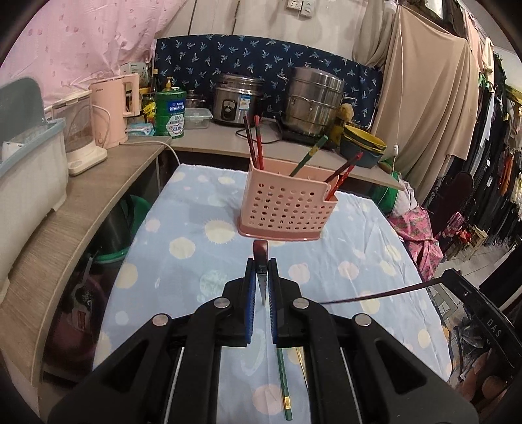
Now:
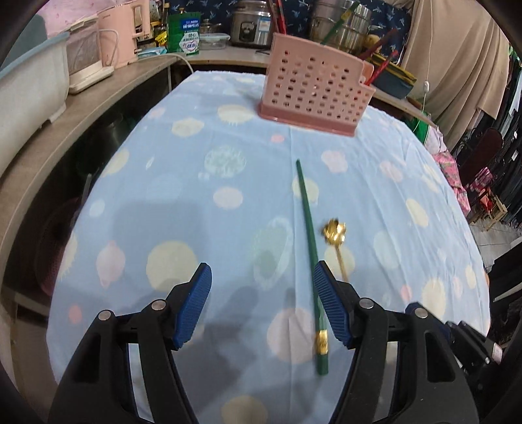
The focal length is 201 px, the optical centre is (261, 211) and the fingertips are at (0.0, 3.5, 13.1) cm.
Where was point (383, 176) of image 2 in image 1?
[340, 278]
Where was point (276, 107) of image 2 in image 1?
[253, 227]
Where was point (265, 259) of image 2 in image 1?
[248, 357]
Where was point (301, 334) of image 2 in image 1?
[274, 400]
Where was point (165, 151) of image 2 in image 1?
[168, 273]
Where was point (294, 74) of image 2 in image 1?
[267, 202]
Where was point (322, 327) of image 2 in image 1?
[286, 395]
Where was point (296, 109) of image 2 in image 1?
[269, 227]
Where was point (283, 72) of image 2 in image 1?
[257, 200]
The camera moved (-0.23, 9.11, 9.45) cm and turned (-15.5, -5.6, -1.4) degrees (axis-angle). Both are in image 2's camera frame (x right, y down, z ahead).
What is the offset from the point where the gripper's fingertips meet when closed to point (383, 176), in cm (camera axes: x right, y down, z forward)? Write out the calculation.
Same point in image 1: (340, 278)
Lens distortion: too large to triangulate
Depth by eye ≈ 27.0 cm
Right of the camera ≈ 19.1 cm
Down from the camera ≈ -5.4 cm
From the fingertips = (right, down, depth) − fingertips = (19.1, -5.4, 27.0) − (0.0, 3.5, 13.1) = (19.1, -8.9, 13.9) cm
Is that point where the fingertips would close? no
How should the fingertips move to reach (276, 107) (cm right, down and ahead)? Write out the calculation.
Same point in image 1: (253, 227)
Lens distortion: too large to triangulate
Depth by eye ≈ 29.1 cm
Right of the camera ≈ 2.4 cm
Down from the camera ≈ -16.6 cm
From the fingertips = (right, down, depth) − fingertips = (2.4, -16.6, 29.1) − (0.0, 3.5, 13.1) = (2.4, -20.1, 16.0) cm
Is that point where the fingertips would close? no
